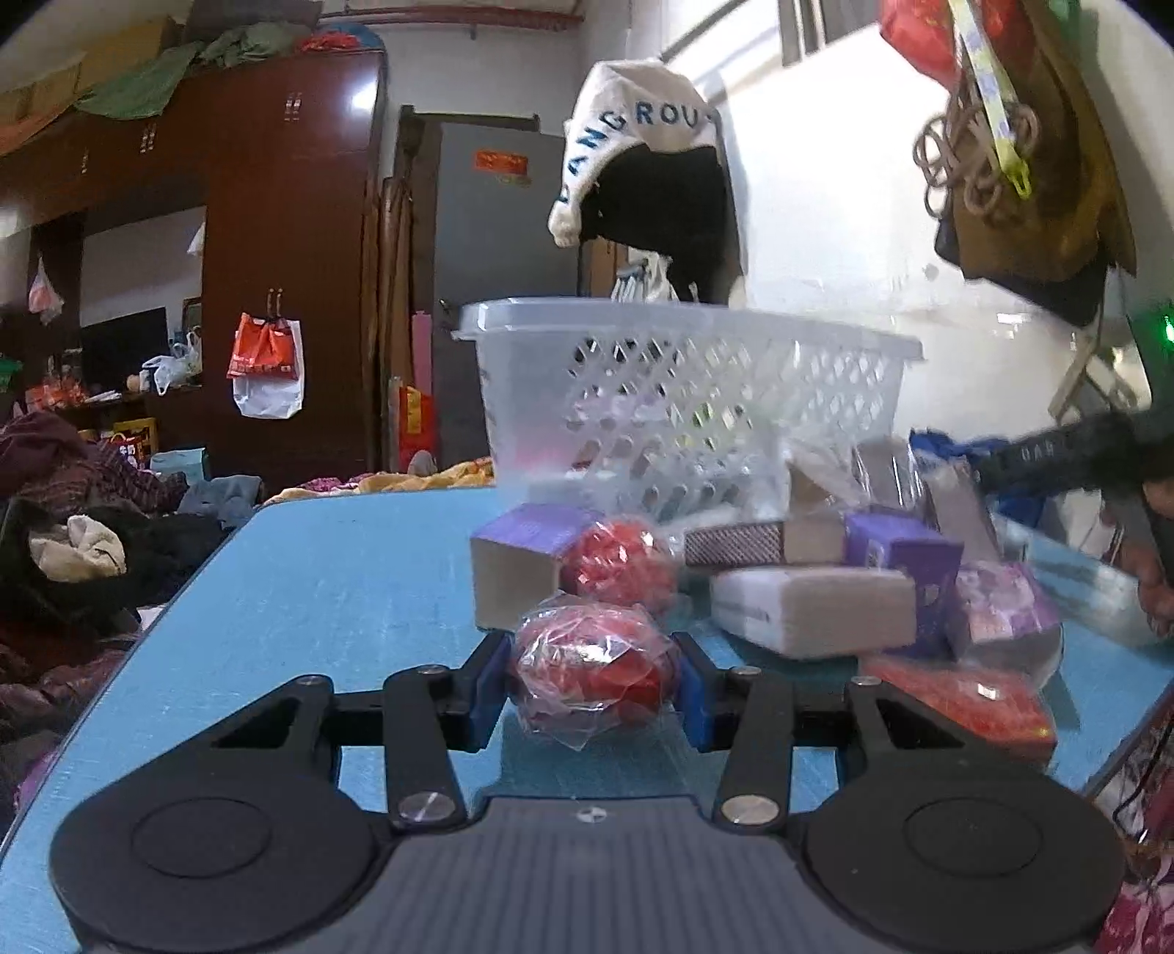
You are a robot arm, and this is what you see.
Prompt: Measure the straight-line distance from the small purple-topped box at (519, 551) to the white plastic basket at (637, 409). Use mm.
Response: 107 millimeters.

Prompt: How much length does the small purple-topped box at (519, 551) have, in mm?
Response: 60 millimeters.

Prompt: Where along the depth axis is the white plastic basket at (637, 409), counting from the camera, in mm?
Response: 263 millimeters.

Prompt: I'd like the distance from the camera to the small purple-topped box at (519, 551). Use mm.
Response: 193 millimeters.

